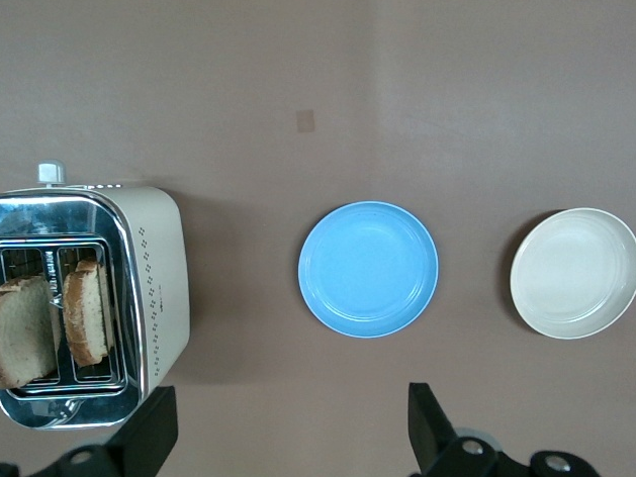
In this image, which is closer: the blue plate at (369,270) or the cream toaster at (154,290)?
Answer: The cream toaster.
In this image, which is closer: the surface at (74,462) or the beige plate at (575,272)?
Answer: The surface at (74,462).
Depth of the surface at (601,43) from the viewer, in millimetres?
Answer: Approximately 539 millimetres.
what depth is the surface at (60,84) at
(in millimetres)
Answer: Approximately 517 millimetres.
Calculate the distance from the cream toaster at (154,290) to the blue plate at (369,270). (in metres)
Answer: Approximately 0.290 metres.
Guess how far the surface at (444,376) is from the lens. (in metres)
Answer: Approximately 0.605 metres.
